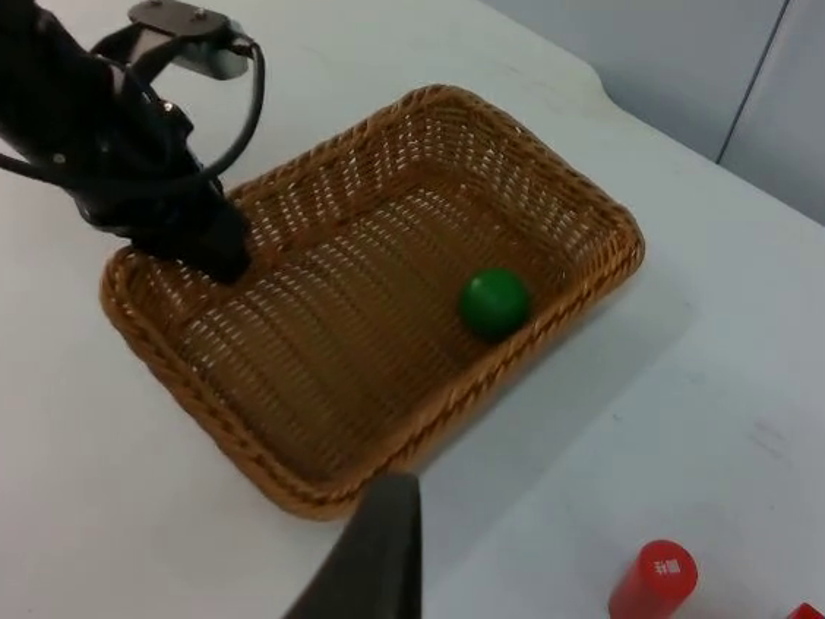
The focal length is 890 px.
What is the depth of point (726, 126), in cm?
73.7
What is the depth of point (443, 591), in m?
0.48
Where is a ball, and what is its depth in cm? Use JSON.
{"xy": [495, 300], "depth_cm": 54.6}
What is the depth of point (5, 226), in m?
0.62
